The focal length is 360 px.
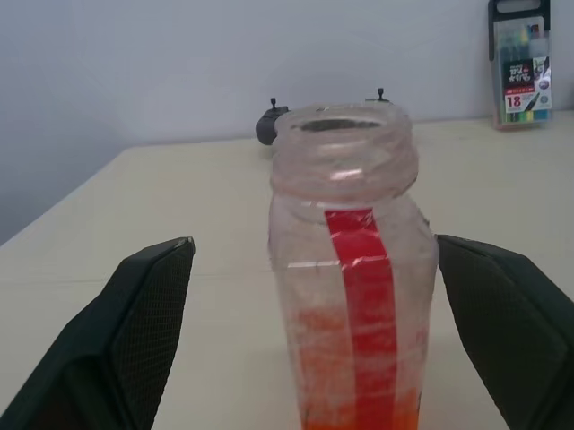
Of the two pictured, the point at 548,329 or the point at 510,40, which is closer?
the point at 548,329

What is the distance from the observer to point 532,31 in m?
0.511

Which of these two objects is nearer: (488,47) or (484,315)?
(484,315)

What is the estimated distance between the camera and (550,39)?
555mm

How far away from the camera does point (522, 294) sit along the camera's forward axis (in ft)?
0.213

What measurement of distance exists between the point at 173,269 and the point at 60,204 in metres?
0.468

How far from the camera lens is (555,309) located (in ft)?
0.199

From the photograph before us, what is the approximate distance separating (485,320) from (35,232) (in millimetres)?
465

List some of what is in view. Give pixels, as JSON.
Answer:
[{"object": "bottle", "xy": [348, 296]}]

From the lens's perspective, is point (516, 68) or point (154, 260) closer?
point (154, 260)

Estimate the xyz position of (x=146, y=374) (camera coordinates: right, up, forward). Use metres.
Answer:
(-0.027, -0.030, 0.067)

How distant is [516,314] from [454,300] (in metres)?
0.024

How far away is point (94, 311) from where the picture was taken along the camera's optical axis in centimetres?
6.3

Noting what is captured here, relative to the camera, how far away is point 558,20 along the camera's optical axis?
1.778ft

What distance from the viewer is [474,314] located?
0.264ft

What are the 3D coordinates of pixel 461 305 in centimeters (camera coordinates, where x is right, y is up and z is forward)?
(4.3, -2.1, 8.6)

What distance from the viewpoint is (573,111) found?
1.942ft
